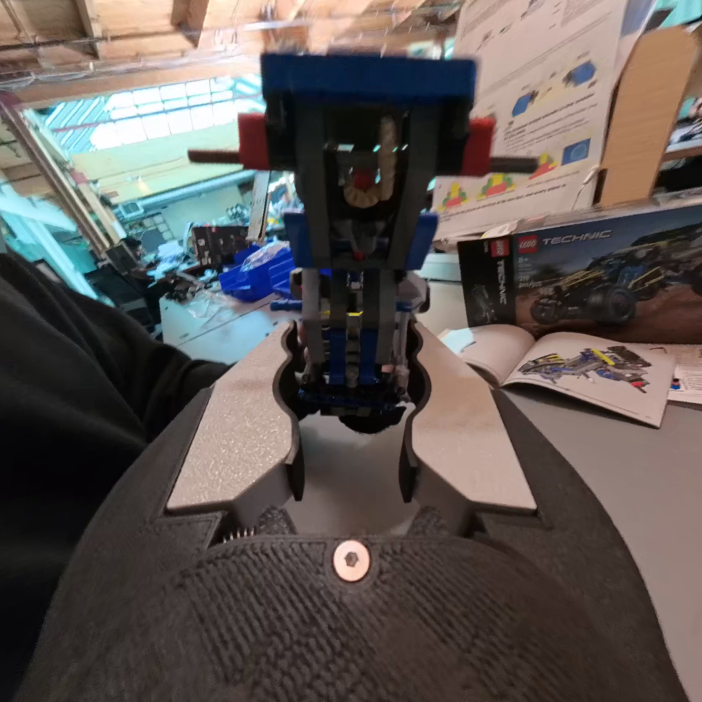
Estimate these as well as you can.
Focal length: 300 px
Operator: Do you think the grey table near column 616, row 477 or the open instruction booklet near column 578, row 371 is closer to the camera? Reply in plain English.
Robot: the grey table
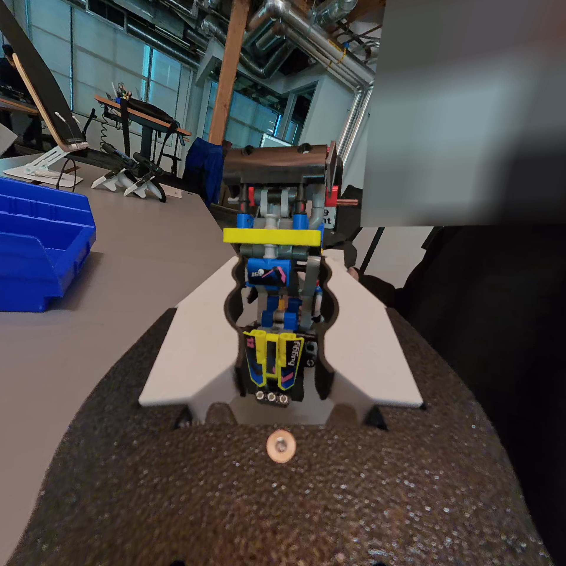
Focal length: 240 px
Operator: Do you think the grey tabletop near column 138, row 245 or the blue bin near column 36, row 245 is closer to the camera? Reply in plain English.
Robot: the blue bin
